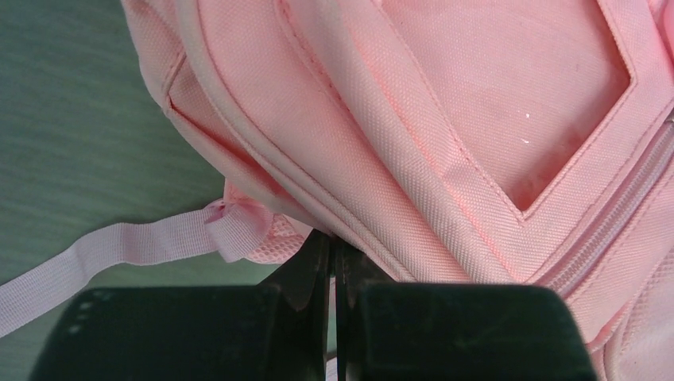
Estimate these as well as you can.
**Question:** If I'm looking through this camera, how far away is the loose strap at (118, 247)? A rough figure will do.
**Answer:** 20 cm

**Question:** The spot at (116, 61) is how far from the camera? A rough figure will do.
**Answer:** 19 cm

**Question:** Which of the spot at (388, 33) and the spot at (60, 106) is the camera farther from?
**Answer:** The spot at (60, 106)

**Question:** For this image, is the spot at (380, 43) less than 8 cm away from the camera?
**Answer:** No

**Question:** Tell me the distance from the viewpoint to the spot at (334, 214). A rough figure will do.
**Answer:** 11 cm

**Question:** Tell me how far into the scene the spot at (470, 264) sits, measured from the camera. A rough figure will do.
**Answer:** 11 cm

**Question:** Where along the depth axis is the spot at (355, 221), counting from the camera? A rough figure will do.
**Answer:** 11 cm

